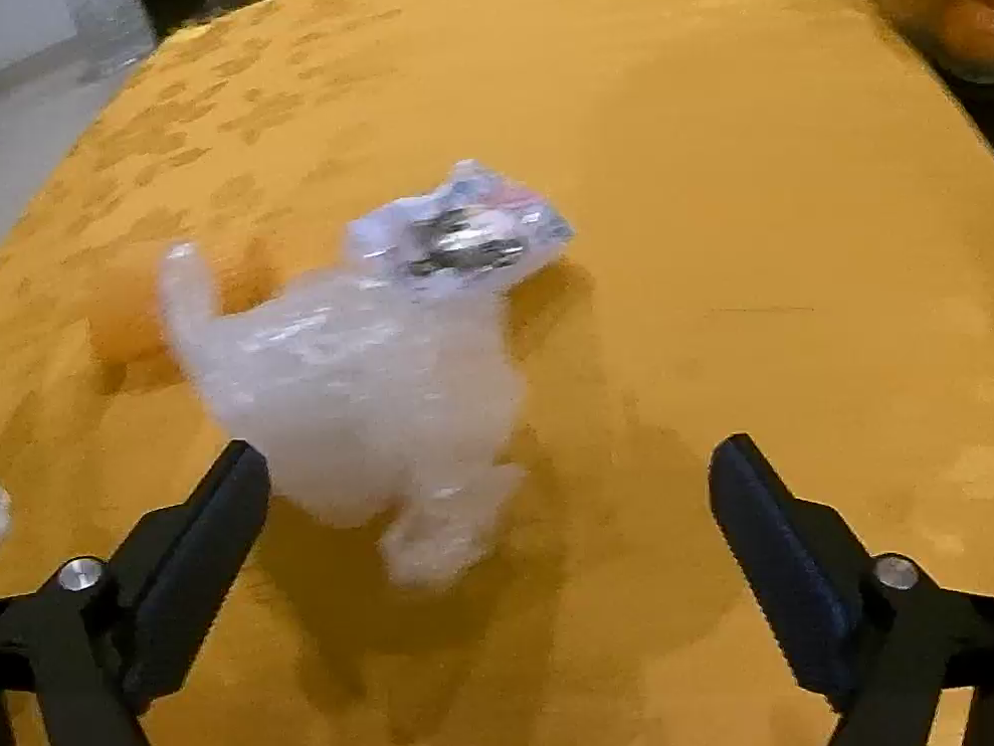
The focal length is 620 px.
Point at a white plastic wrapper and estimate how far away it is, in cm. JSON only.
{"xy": [374, 397], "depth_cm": 14.4}
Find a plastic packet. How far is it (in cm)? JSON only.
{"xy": [474, 234], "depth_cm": 21.8}
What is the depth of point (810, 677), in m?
0.065
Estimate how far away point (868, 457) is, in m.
0.161
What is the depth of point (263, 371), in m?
0.143
